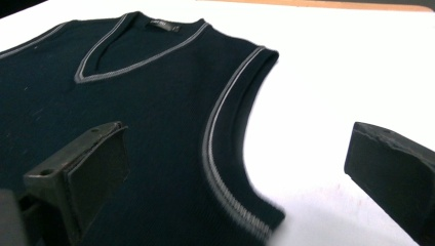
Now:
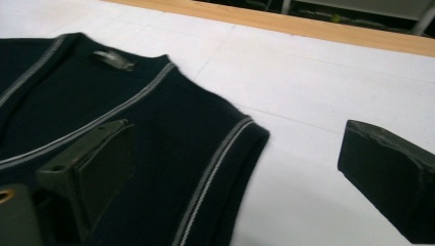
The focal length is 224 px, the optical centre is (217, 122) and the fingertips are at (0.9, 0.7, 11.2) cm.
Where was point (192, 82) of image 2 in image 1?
[222, 32]
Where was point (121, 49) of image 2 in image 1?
[169, 20]
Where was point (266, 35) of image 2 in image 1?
[276, 5]
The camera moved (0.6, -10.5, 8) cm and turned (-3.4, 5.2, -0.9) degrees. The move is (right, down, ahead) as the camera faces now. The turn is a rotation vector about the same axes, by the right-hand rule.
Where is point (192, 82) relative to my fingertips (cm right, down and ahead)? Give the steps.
Same point in image 1: (222, 32)
Lens distortion: small
Without the rotation = (222, 32) rotated by (3.4, -5.2, 0.9) degrees = (203, 16)
Parallax in y = 16 − 82 = -66 px
Pixels from centre = 16 − 122 = -106 px
Depth = (focal length × move down − pixels from centre × move ahead) / parallax = (224 × (-10.5) − (-106) × 8) / (-66) = (-2352 − (-848)) / (-66) = -1504 / (-66) = 22.8 cm
Right of the camera = (x − centre x) × depth / focal length = (192 − 217) × 22.8 / 224 = -2.5 cm
Down from the camera = (y − centre y) × depth / focal length = (82 − 122) × 22.8 / 224 = -4.1 cm
Offset = (right, down, depth) − fingertips = (-2.5, -4.1, 22.8) − (0.9, 0.7, 11.2) = (-3.4, -4.8, 11.6) cm
Would closing now pinch that exact spot? no
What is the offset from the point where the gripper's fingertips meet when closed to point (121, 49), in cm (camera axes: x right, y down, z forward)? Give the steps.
Same point in image 1: (169, 20)
Lens distortion: small
Without the rotation = (169, 20) rotated by (3.4, -5.2, 0.9) degrees = (147, 0)
Parallax in y = 0 − 49 = -49 px
Pixels from centre = 0 − 122 = -122 px
Depth = (focal length × move down − pixels from centre × move ahead) / parallax = (224 × (-10.5) − (-122) × 8) / (-49) = (-2352 − (-976)) / (-49) = -1376 / (-49) = 28.1 cm
Right of the camera = (x − centre x) × depth / focal length = (121 − 217) × 28.1 / 224 = -12.0 cm
Down from the camera = (y − centre y) × depth / focal length = (49 − 122) × 28.1 / 224 = -9.2 cm
Offset = (right, down, depth) − fingertips = (-12.0, -9.2, 28.1) − (0.9, 0.7, 11.2) = (-12.9, -9.9, 16.9) cm
Would closing now pinch that exact spot? no
